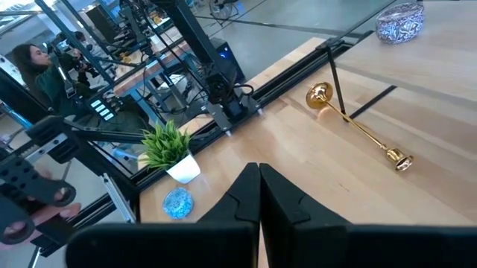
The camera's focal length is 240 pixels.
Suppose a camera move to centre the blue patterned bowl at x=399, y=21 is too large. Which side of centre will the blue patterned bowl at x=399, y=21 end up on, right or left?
left

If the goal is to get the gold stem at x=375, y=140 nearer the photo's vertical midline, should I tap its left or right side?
right

